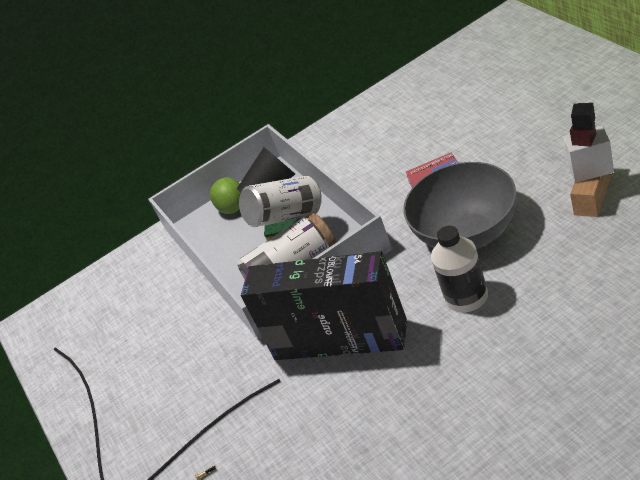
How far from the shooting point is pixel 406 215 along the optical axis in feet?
4.990

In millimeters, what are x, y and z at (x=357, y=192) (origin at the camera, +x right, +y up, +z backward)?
(65, 83, -1699)

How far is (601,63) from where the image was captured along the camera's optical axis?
1.750m

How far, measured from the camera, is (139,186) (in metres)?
3.216

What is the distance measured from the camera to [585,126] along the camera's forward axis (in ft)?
4.650

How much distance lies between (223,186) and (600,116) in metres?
0.657

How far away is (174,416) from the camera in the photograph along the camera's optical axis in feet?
4.770

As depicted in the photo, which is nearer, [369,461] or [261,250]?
[369,461]

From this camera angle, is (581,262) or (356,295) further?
(581,262)

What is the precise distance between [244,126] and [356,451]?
82.83 inches

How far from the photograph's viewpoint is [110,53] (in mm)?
3962

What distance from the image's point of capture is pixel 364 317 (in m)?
1.372

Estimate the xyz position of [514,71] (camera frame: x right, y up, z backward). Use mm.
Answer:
(361, 313, -1812)

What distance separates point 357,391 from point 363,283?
167mm

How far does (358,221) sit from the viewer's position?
1.627 m

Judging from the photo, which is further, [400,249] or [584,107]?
[400,249]

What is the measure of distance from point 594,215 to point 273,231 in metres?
0.520

